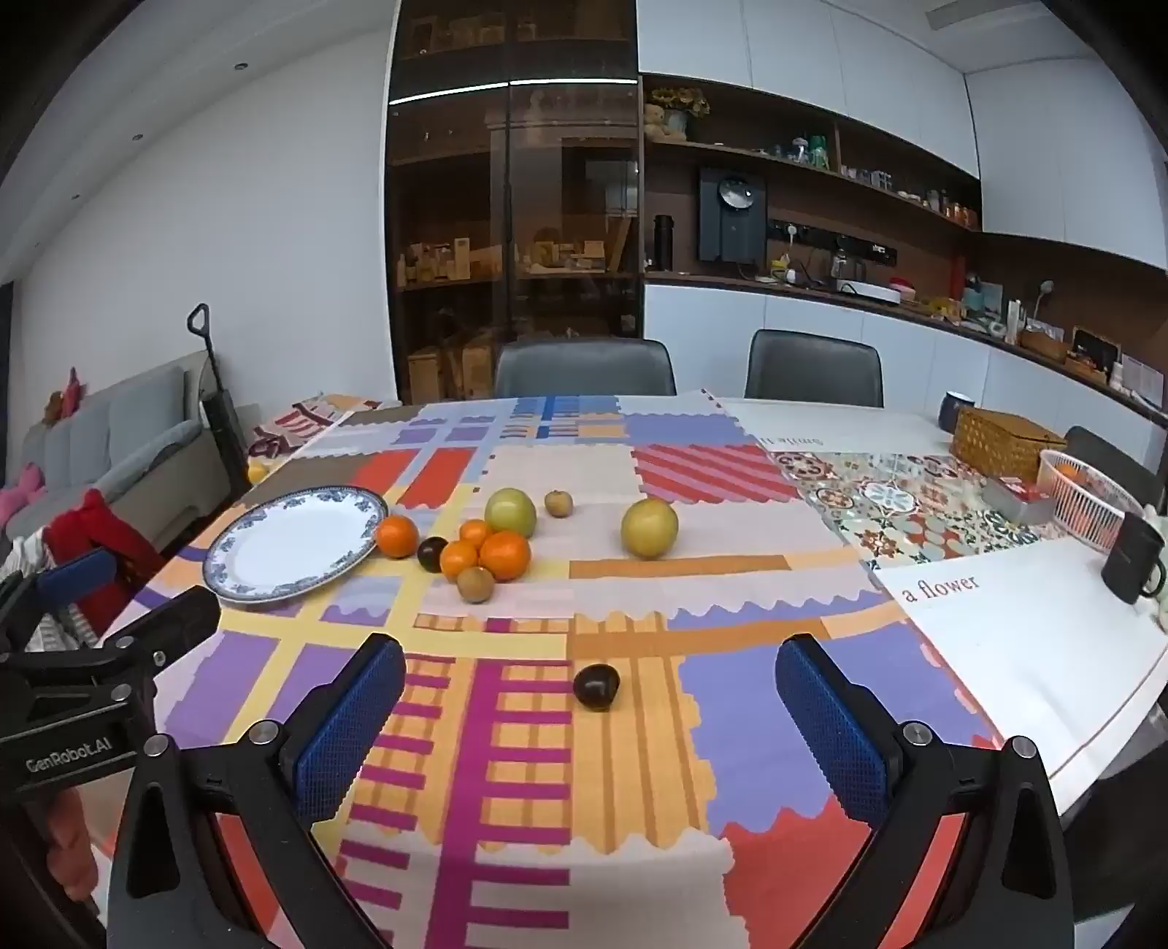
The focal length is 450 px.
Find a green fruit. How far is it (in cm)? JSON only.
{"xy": [509, 509], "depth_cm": 39.2}
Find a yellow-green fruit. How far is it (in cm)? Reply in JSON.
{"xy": [648, 528], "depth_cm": 36.7}
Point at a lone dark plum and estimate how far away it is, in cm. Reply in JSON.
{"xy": [596, 687], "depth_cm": 24.2}
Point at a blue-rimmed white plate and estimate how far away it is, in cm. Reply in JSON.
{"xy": [296, 544], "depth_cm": 38.9}
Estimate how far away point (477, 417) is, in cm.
75.0
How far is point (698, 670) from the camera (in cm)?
27.3
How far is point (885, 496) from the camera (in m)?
0.491
